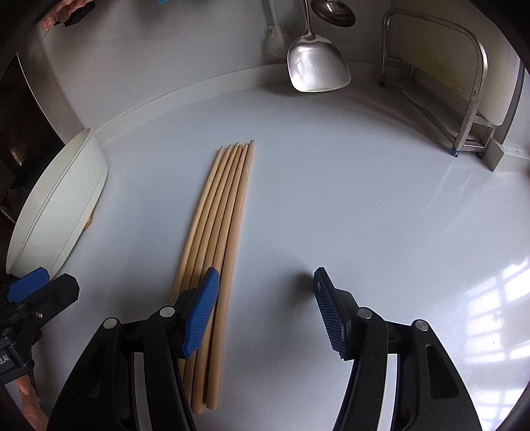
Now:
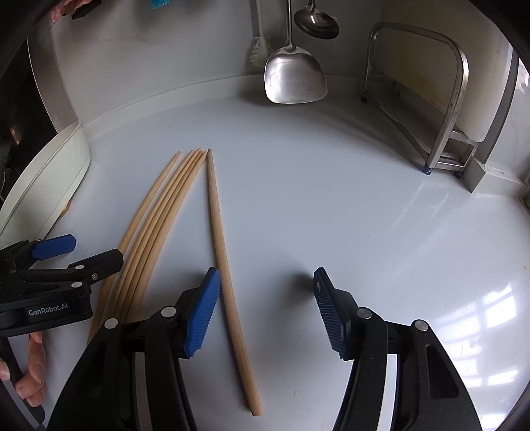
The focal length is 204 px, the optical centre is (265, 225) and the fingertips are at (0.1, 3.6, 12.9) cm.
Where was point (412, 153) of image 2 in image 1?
[440, 137]
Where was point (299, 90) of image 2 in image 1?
[324, 78]
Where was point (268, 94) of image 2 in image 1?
[293, 84]
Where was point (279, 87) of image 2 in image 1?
[303, 76]
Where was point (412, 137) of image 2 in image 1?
[438, 122]
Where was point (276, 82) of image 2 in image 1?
[300, 70]
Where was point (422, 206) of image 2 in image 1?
[446, 189]
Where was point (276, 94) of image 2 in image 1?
[301, 83]
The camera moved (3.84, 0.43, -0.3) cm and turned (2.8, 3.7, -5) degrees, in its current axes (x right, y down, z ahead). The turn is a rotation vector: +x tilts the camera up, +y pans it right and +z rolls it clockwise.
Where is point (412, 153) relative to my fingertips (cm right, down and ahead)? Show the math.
Same point in image 1: (440, 137)
Lens distortion: too large to triangulate
Estimated depth ≈ 20.0 cm
Right of the camera ≈ 19.0 cm
Down from the camera ≈ -9.1 cm
Offset = (right, down, depth) - fingertips = (19.0, -9.1, 20.0) - (0.1, 3.6, 12.9) = (18.9, -12.7, 7.1) cm
Between the fingers? no
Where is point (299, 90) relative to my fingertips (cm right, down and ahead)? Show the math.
Same point in image 1: (324, 78)
Lens distortion: too large to triangulate
Estimated depth ≈ 25.0 cm
Right of the camera ≈ 5.1 cm
Down from the camera ≈ -19.9 cm
Offset = (right, down, depth) - fingertips = (5.1, -19.9, 25.0) - (0.1, 3.6, 12.9) = (5.0, -23.5, 12.1) cm
Between the fingers? no
